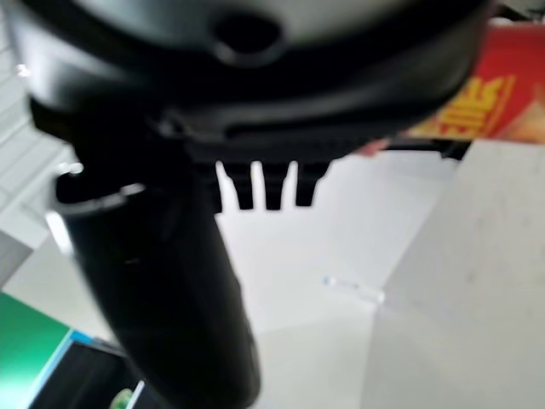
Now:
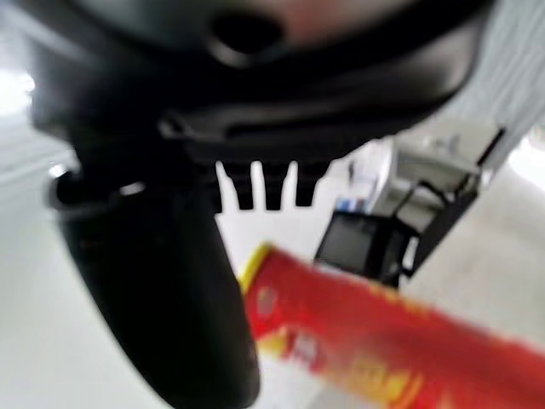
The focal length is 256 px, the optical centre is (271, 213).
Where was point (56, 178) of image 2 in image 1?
on the gripper
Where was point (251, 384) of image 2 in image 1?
on the gripper
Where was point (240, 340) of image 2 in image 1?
on the gripper
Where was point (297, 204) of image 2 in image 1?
on the gripper
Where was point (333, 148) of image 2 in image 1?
on the gripper
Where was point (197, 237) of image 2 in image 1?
on the gripper
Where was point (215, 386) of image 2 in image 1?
on the gripper
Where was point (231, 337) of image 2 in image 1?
on the gripper
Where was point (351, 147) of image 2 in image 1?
on the gripper
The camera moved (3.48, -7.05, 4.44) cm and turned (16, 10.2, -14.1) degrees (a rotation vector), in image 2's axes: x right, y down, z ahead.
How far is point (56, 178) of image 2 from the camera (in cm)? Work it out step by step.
In image 1: it moves with the camera, so can't triangulate
Depth ≈ 5.9 cm
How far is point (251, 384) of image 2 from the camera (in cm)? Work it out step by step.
In image 1: it moves with the camera, so can't triangulate
Depth ≈ 8.9 cm
